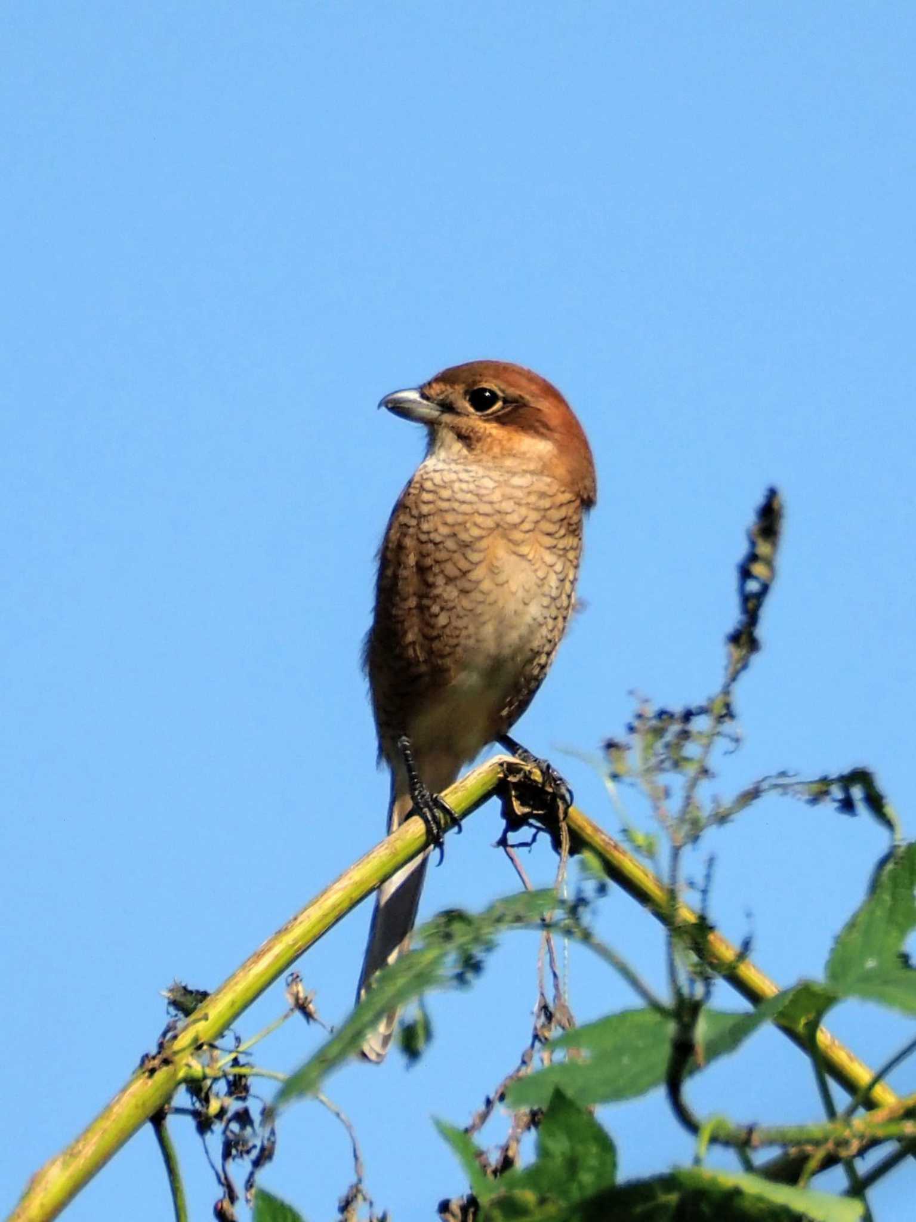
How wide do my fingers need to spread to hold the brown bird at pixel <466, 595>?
About 4.7 cm.
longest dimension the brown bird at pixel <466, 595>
About 17.5 cm.
